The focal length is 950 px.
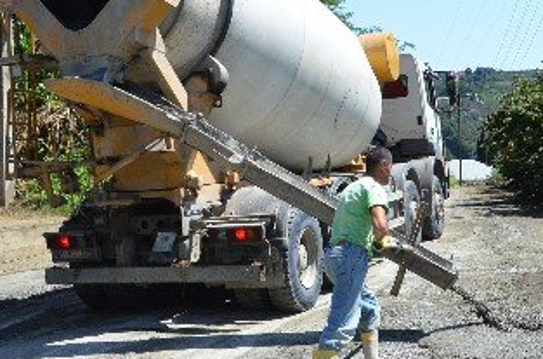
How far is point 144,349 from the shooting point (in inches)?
308

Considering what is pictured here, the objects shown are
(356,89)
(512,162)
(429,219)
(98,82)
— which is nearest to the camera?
(98,82)

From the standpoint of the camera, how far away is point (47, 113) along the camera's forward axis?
17162mm

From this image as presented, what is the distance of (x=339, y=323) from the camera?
20.5 feet

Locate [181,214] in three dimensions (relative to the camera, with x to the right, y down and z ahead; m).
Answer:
(-0.79, 0.30, 8.34)

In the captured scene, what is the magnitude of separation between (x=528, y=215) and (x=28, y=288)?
39.3 ft

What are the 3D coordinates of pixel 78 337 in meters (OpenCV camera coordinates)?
(-1.69, 1.38, 8.42)

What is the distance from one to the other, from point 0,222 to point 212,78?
6.85 m

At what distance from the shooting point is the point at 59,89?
7.82 meters

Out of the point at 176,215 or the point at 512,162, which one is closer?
the point at 176,215

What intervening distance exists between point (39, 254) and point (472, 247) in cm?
636

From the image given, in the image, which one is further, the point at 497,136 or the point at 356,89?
the point at 497,136

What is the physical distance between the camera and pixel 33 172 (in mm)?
8850

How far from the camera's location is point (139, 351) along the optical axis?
25.5 ft

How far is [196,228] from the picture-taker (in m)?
8.40

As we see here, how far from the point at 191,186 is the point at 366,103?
3.84m

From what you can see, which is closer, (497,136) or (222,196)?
(222,196)

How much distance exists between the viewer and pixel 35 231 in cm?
1353

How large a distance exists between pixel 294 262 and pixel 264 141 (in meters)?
1.40

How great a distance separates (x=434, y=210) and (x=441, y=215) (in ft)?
2.34

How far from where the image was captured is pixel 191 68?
27.4 feet

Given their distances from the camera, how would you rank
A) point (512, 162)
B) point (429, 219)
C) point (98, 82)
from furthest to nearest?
point (512, 162) → point (429, 219) → point (98, 82)

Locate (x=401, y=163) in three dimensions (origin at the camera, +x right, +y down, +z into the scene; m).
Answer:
(1.93, -0.23, 14.08)
